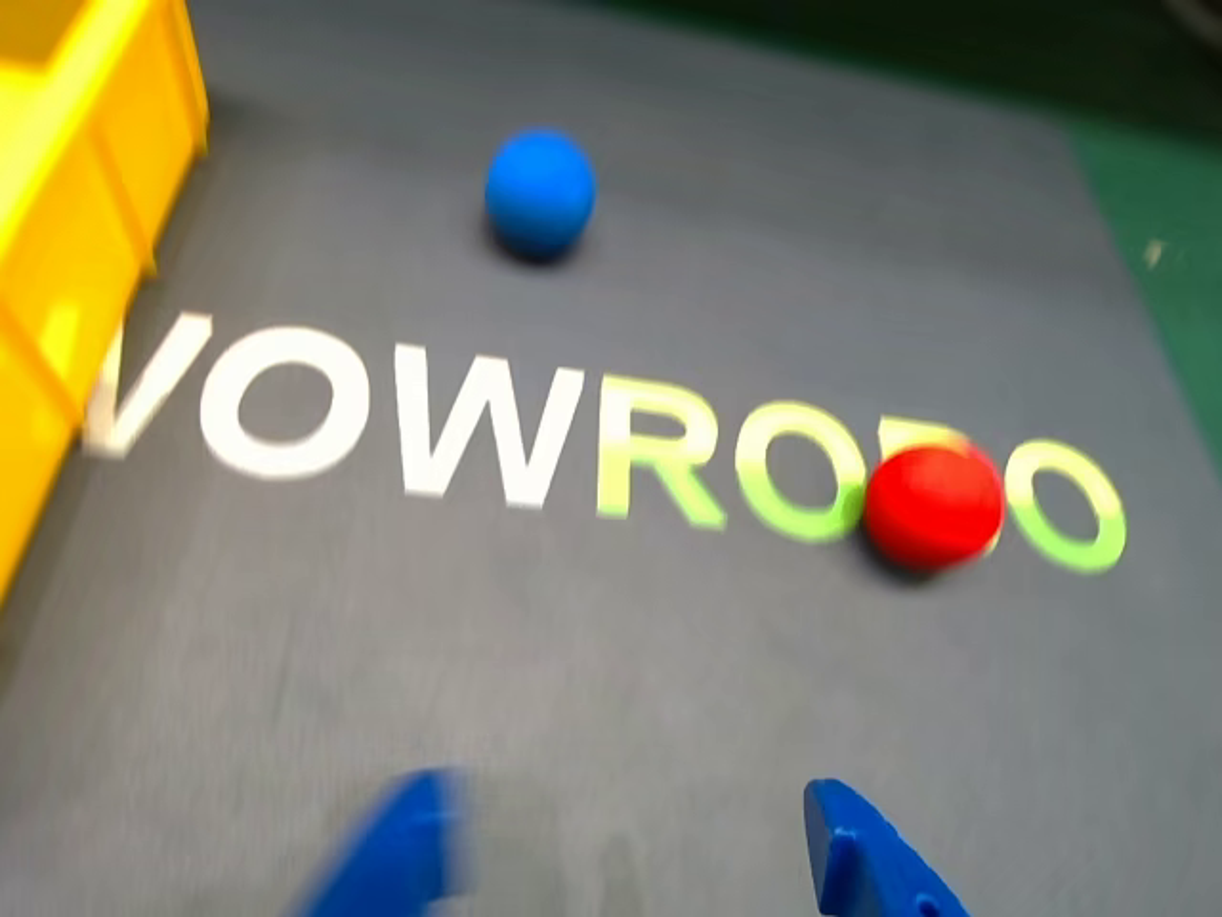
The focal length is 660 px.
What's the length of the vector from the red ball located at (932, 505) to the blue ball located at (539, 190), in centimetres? 13.3 cm.
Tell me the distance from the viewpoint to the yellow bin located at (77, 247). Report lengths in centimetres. 13.6 cm.
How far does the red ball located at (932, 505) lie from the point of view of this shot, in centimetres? 16.7 cm.
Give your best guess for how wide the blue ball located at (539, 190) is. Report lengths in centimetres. 3.2 cm.
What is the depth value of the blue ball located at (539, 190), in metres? 0.183 m.
